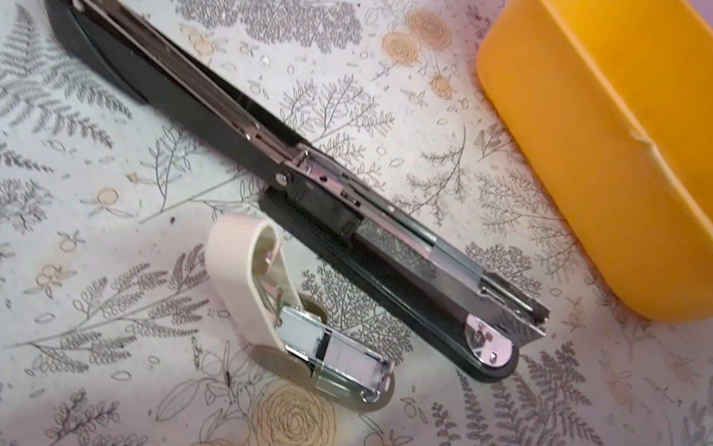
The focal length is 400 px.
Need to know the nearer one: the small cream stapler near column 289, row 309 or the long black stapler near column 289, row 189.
small cream stapler
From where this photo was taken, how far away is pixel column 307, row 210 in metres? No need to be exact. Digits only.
0.20
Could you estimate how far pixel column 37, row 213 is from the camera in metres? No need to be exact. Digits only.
0.15
